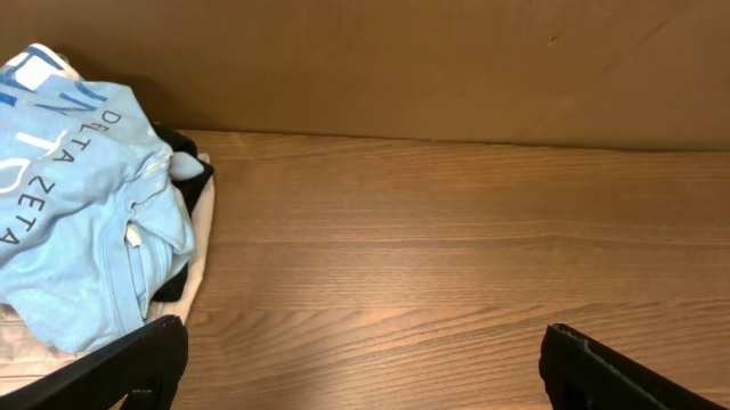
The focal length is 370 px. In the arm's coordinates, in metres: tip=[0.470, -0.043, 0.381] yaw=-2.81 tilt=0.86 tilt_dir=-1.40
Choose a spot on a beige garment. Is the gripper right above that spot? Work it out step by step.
Beige garment: pixel (31, 359)
Where the gripper would land: (307, 352)
Gap right in the image ≈ -0.249 m
Gap up in the image ≈ -0.011 m
Image right, in the arm's axes = (cos(yaw), sin(yaw)) = (cos(-2.81), sin(-2.81)) = (-0.946, -0.326)
Image up, in the arm's axes = (-sin(yaw), cos(yaw)) = (0.326, -0.946)
Move = gap right * image right + gap up * image up = -0.249 * (-0.946, -0.326) + (-0.011) * (0.326, -0.946) = (0.232, 0.092) m
Target = tip + move = (0.470, -0.043) + (0.232, 0.092) = (0.702, 0.049) m
Length of the move = sqrt(0.232^2 + 0.092^2) = 0.250 m
Lined up (within 0.02 m)? 0.250 >= 0.02, so no
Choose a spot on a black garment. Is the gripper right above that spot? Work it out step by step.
Black garment: pixel (173, 294)
Where the gripper would land: (307, 352)
Gap right in the image ≈ -0.137 m
Gap up in the image ≈ 0.050 m
Image right, in the arm's axes = (cos(yaw), sin(yaw)) = (cos(-2.81), sin(-2.81)) = (-0.946, -0.326)
Image up, in the arm's axes = (-sin(yaw), cos(yaw)) = (0.326, -0.946)
Move = gap right * image right + gap up * image up = -0.137 * (-0.946, -0.326) + 0.050 * (0.326, -0.946) = (0.146, -0.003) m
Target = tip + move = (0.470, -0.043) + (0.146, -0.003) = (0.616, -0.046) m
Length of the move = sqrt(0.146^2 + (-0.003)^2) = 0.146 m
Lined up (within 0.02 m)? 0.146 >= 0.02, so no
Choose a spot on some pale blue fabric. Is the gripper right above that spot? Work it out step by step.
Pale blue fabric: pixel (84, 154)
Where the gripper would land: (307, 352)
Gap right in the image ≈ -0.192 m
Gap up in the image ≈ 0.141 m
Image right, in the arm's axes = (cos(yaw), sin(yaw)) = (cos(-2.81), sin(-2.81)) = (-0.946, -0.326)
Image up, in the arm's axes = (-sin(yaw), cos(yaw)) = (0.326, -0.946)
Move = gap right * image right + gap up * image up = -0.192 * (-0.946, -0.326) + 0.141 * (0.326, -0.946) = (0.228, -0.071) m
Target = tip + move = (0.470, -0.043) + (0.228, -0.071) = (0.698, -0.114) m
Length of the move = sqrt(0.228^2 + (-0.071)^2) = 0.239 m
Lined up (within 0.02 m)? 0.239 >= 0.02, so no
